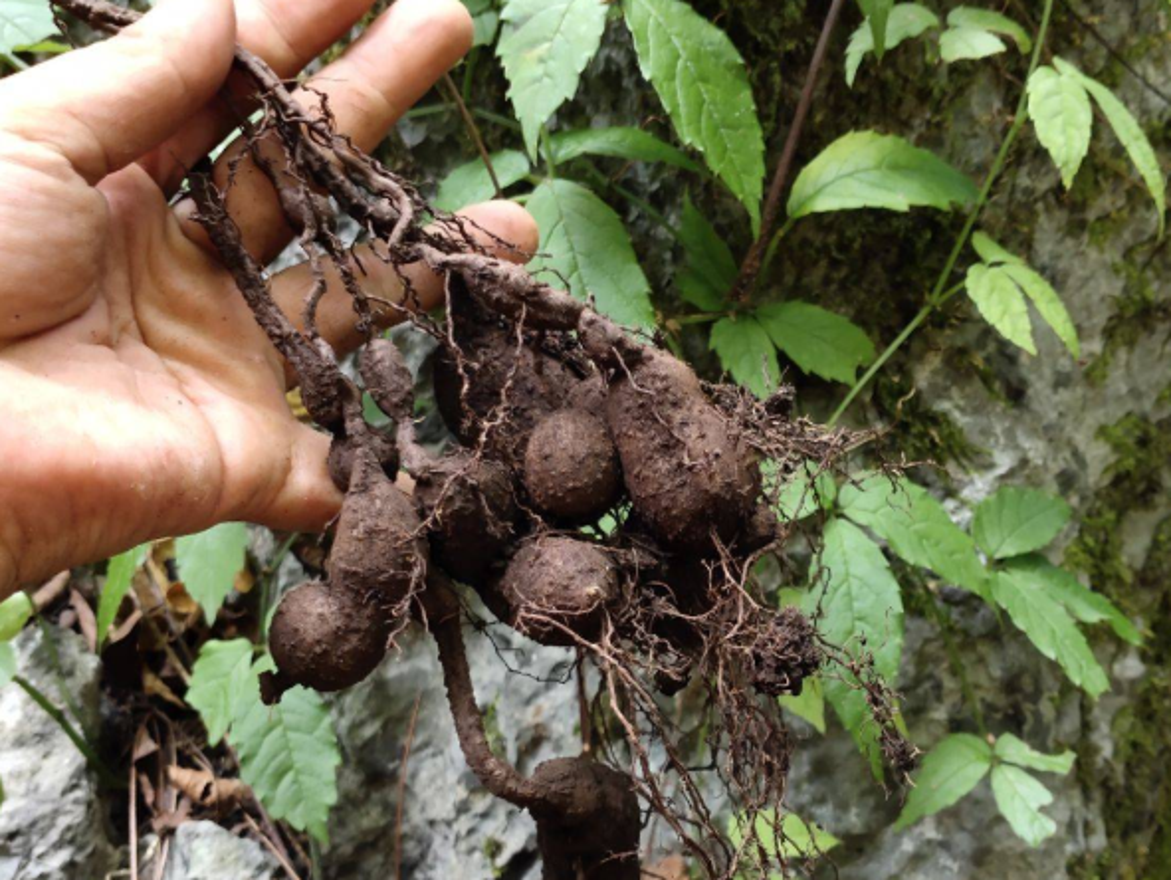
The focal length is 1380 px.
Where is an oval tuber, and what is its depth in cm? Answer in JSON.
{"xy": [325, 637], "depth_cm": 39.0}
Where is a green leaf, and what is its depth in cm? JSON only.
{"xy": [858, 619], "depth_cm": 45.5}
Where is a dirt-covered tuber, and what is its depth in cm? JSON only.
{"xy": [680, 456], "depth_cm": 38.8}
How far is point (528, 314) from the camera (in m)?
0.412
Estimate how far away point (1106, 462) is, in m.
0.582
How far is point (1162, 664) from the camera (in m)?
0.602
